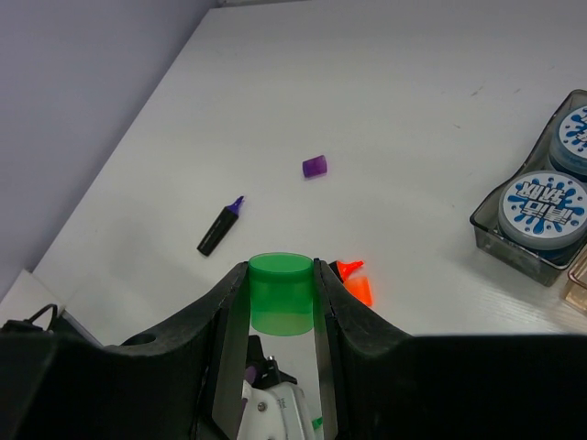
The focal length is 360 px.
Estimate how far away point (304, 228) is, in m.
0.462
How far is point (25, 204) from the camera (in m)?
0.673
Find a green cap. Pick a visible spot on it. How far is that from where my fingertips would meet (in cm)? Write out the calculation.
Where the fingertips would meet: pixel (282, 269), depth ≈ 14.9 cm
Green cap: pixel (280, 277), depth ≈ 13.2 cm
Ahead = object depth - fingertip depth = 13.2 - 14.9 = -1.7 cm
Right of the fingertips ≈ 0.0 cm
Down from the fingertips ≈ 0.1 cm
Total distance = √(ahead² + right² + down²) = √((-1.7)² + 0.0² + 0.1²) = 1.7 cm
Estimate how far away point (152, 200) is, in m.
0.619
